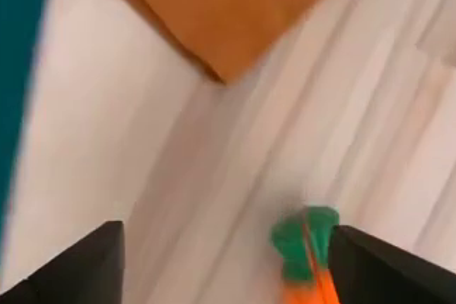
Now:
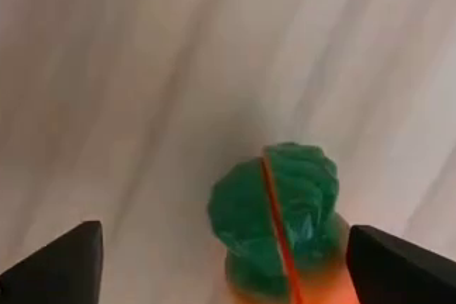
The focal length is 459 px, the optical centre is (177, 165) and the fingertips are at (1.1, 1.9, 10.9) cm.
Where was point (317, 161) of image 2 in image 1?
[331, 213]
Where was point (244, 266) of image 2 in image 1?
[291, 265]
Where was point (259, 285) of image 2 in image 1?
[299, 274]
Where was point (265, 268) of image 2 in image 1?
[301, 263]
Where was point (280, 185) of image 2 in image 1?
[310, 222]
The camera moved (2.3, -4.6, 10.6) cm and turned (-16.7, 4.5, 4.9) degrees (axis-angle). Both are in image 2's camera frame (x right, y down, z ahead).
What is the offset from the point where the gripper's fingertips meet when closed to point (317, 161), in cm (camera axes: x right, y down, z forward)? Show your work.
Match in image 1: (331, 213)
Lens distortion: small
Without the rotation = (331, 213) rotated by (16.7, -4.5, -4.9) degrees = (292, 67)
Disparity in y = 67 - 161 = -94 px
Pixels from centre = 67 - 165 = -98 px
Depth = (focal length · move down - pixels from centre · move ahead) / disparity = (459 · (-4.6) - (-98) · 10.6) / (-94) = (-2111.4 - (-1038.8)) / (-94) = -1072.6 / (-94) = 11.4 cm
Right of the camera = (x - centre x) · depth / focal length = (317 - 177) · 11.4 / 459 = 3.5 cm
Down from the camera = (y - centre y) · depth / focal length = (161 - 165) · 11.4 / 459 = -0.1 cm
Offset = (right, down, depth) - fingertips = (3.5, -0.1, 11.4) - (1.1, 1.9, 10.9) = (2.4, -2.0, 0.5) cm
Between the fingers? maybe
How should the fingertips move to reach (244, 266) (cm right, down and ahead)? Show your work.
Match in image 1: (291, 265)
Lens distortion: small
Without the rotation = (291, 265) rotated by (16.7, -4.5, -4.9) degrees = (254, 121)
Disparity in y = 121 - 266 = -145 px
Pixels from centre = 121 - 165 = -44 px
Depth = (focal length · move down - pixels from centre · move ahead) / disparity = (459 · (-4.6) - (-44) · 10.6) / (-145) = (-2111.4 - (-466.4)) / (-145) = -1645 / (-145) = 11.3 cm
Right of the camera = (x - centre x) · depth / focal length = (244 - 177) · 11.3 / 459 = 1.6 cm
Down from the camera = (y - centre y) · depth / focal length = (266 - 165) · 11.3 / 459 = 2.5 cm
Offset = (right, down, depth) - fingertips = (1.6, 2.5, 11.3) - (1.1, 1.9, 10.9) = (0.5, 0.6, 0.4) cm
Between the fingers? yes
